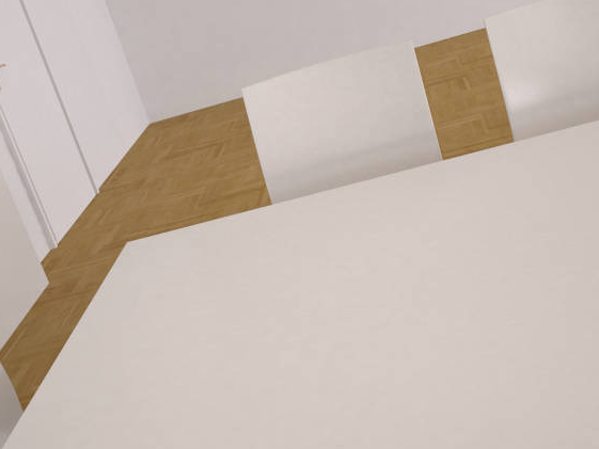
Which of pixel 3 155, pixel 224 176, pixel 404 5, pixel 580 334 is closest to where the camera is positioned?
pixel 580 334

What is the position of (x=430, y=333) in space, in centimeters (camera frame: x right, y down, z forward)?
(20, 17, 145)

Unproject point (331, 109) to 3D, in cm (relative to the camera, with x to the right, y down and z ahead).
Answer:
(9, -31, 255)

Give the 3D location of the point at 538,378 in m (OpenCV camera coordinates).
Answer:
(0.31, 0.20, 1.26)

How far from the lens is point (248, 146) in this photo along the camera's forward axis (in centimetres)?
569

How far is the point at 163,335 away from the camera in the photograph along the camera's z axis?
5.67 ft

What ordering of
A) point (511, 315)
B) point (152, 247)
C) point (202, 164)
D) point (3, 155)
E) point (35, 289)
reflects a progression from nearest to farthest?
point (511, 315), point (152, 247), point (35, 289), point (3, 155), point (202, 164)

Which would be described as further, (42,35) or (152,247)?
(42,35)

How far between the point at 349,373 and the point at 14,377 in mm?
2477

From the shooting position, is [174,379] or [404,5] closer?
[174,379]

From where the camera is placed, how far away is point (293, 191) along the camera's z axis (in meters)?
2.58

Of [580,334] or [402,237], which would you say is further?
[402,237]

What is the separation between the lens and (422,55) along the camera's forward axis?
6.54m

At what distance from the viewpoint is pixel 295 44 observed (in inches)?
272

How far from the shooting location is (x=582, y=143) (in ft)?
6.58

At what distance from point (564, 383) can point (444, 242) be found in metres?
0.55

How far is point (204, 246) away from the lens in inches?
82.8

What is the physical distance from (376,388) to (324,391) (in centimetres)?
8

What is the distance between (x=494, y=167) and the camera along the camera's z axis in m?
2.02

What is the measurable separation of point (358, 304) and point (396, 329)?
133 mm

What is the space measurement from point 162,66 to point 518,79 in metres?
4.91

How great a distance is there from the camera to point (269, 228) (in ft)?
6.85

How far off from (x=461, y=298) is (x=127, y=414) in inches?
22.2
